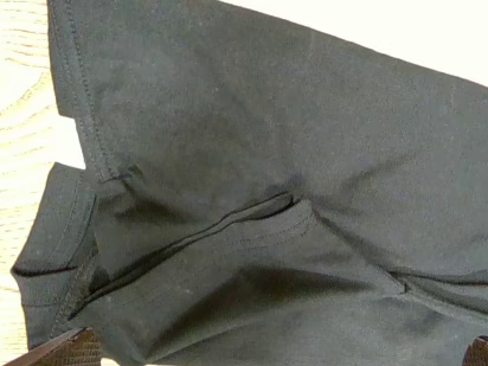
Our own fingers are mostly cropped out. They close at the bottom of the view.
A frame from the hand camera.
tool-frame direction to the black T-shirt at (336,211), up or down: Down.
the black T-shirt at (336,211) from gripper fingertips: 159mm.
